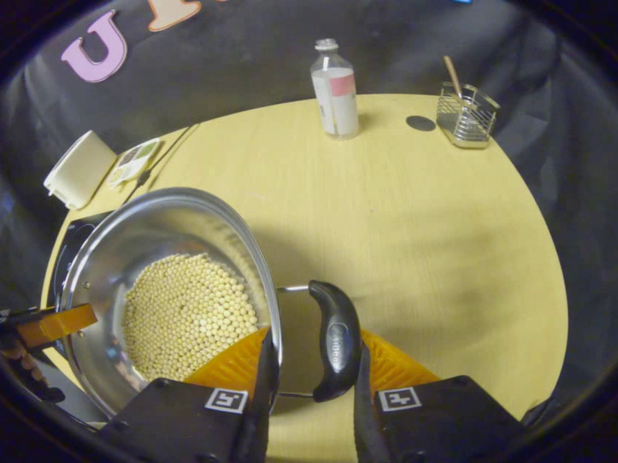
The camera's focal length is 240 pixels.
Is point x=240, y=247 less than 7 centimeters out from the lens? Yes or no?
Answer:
no
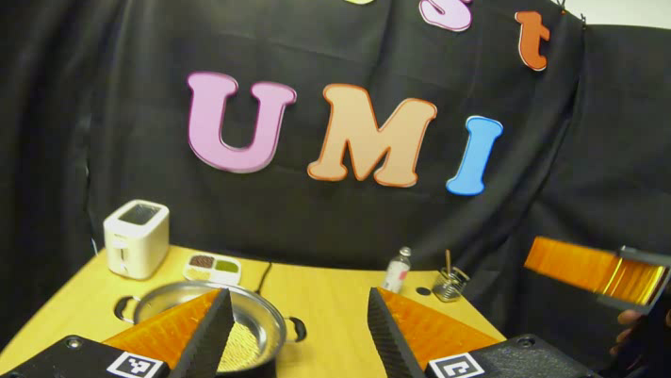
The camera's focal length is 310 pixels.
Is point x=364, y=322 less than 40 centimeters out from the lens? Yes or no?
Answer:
no
